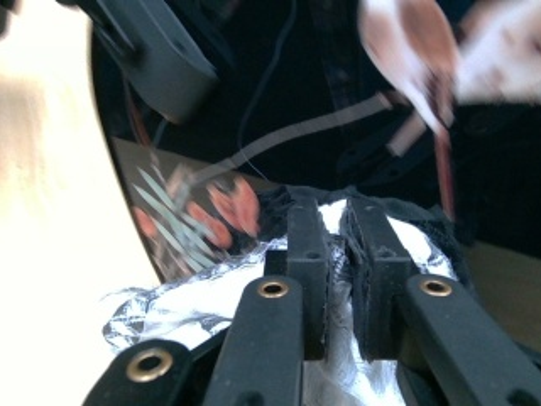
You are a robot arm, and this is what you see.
### Need depth of point (369,352) from the camera. Answer in centimeters. Write numbers in words.
eight centimetres

### Need depth of point (154,88) from the camera. Answer in centimeters. Write numbers in words.
twelve centimetres

### Estimate how far from the lens point (418,305) is. Answer in centimeters. Write numbers in words.
six centimetres

